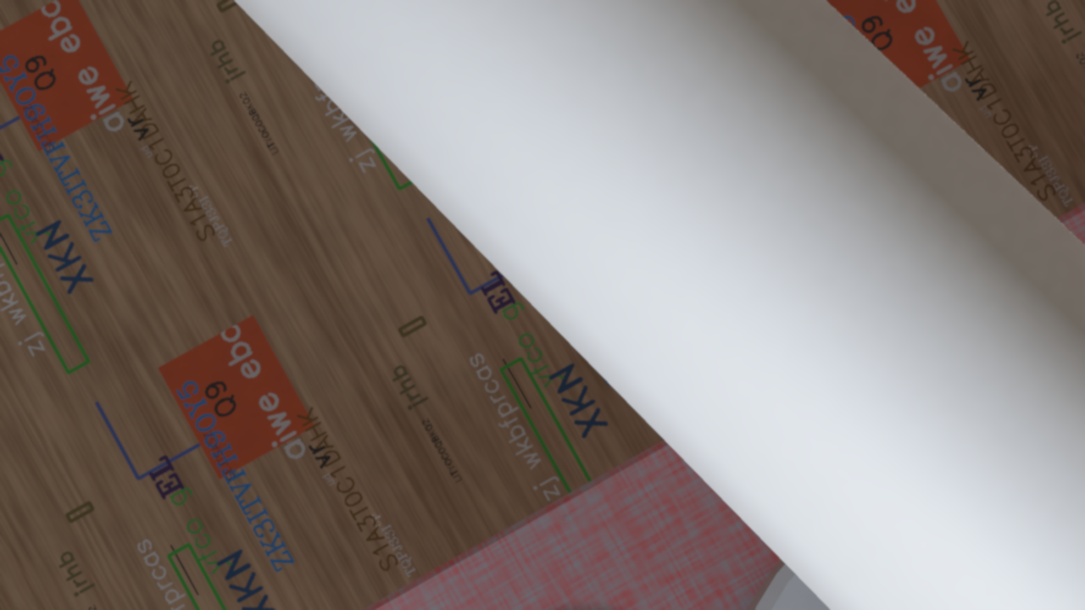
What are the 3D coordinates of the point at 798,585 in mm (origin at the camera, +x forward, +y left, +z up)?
(834, -76, -84)

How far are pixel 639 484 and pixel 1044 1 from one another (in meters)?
0.95

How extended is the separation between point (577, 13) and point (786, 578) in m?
0.39

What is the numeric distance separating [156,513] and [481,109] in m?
1.26

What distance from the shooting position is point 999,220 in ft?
1.55

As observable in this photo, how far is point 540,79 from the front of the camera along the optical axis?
48.0 centimetres

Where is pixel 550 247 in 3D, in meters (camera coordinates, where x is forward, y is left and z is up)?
(0.488, -0.001, 0.010)

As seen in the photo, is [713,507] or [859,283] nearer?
[859,283]

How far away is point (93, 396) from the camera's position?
1719mm

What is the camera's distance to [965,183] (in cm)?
47.5

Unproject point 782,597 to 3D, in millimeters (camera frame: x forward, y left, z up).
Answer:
(834, -71, -87)

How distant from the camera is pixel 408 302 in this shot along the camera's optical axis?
172.4 centimetres

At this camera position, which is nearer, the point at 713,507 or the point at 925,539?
the point at 925,539

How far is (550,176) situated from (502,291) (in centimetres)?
124.4

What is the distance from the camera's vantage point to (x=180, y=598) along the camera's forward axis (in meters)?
1.71

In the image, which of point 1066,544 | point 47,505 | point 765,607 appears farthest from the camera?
point 47,505

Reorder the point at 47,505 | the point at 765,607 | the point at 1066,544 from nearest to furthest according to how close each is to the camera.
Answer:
the point at 1066,544 → the point at 765,607 → the point at 47,505

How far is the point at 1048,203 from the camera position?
1731 mm

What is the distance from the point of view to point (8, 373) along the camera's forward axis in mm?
1720

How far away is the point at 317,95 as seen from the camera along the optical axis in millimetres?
1737

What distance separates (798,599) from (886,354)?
0.38 m

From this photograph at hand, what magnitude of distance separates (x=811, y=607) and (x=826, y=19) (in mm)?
370
